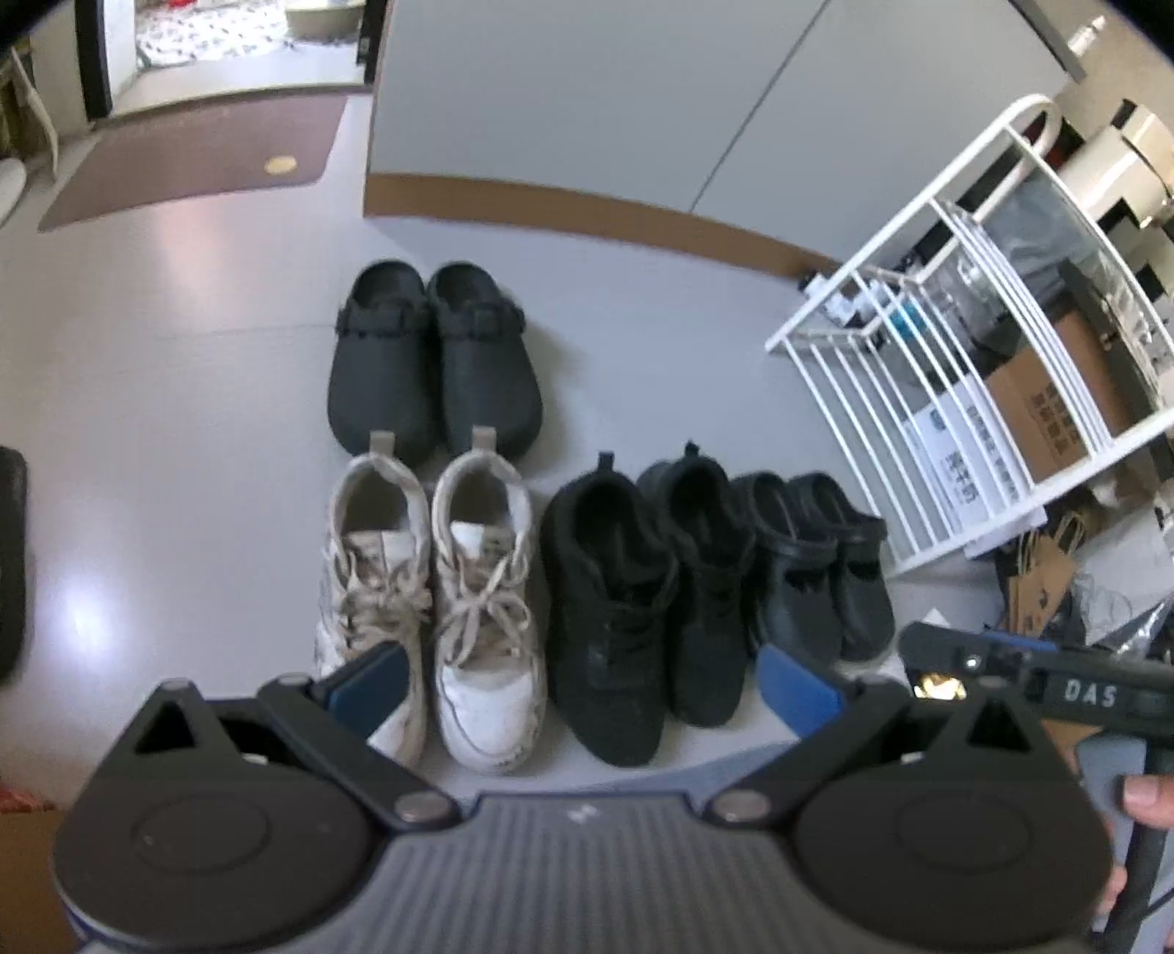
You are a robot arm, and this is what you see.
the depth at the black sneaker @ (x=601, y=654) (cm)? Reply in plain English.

That's 48.3cm.

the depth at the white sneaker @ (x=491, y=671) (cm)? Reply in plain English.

That's 45.1cm.

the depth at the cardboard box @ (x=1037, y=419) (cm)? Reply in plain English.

That's 78.8cm.

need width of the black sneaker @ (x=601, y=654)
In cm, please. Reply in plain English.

About 10.9cm, judging by the image.

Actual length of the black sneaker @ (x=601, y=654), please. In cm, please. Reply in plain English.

Maybe 30.3cm.

